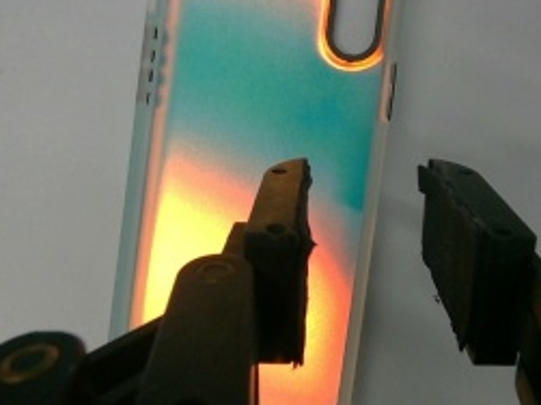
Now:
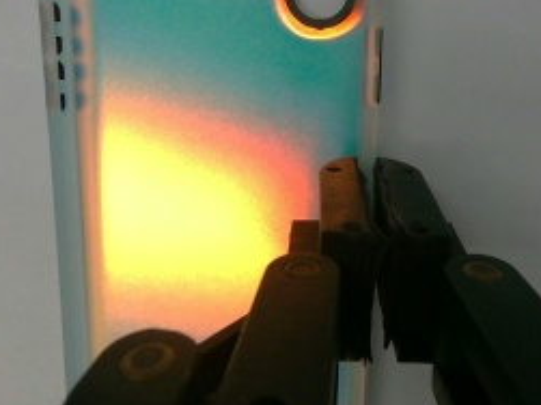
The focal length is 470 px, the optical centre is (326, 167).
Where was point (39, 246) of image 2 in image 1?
[105, 214]
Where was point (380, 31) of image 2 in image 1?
[394, 65]
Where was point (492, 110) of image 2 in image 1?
[479, 137]
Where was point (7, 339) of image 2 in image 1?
[63, 291]
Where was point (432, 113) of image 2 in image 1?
[431, 135]
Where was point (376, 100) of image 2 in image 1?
[387, 116]
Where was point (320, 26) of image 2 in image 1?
[349, 60]
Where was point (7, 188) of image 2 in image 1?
[89, 164]
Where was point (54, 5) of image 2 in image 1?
[155, 27]
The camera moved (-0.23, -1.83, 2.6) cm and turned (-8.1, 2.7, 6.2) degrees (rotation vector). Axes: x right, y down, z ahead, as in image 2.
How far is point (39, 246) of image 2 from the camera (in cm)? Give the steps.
In image 1: (105, 214)
Lens distortion: small
Corrected for the turn = (105, 214) rotated by (8.1, -2.7, -6.2) degrees = (82, 173)
Shift in y = 173 - 246 = -73 px
Pixels from centre = 173 - 167 = 6 px
Depth = (focal length · move down - pixels from centre · move ahead) / shift = (470 · (-1.83) - 6 · 2.6) / (-73) = (-860.1 - 15.6) / (-73) = -875.7 / (-73) = 12.0 cm
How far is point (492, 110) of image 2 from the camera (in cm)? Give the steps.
In image 1: (479, 137)
Lens distortion: small
Corrected for the turn = (479, 137) rotated by (8.1, -2.7, -6.2) degrees = (450, 55)
Shift in y = 55 - 110 = -55 px
Pixels from centre = 55 - 167 = -112 px
Depth = (focal length · move down - pixels from centre · move ahead) / shift = (470 · (-1.83) - (-112) · 2.6) / (-55) = (-860.1 - (-291.2)) / (-55) = -568.9 / (-55) = 10.3 cm
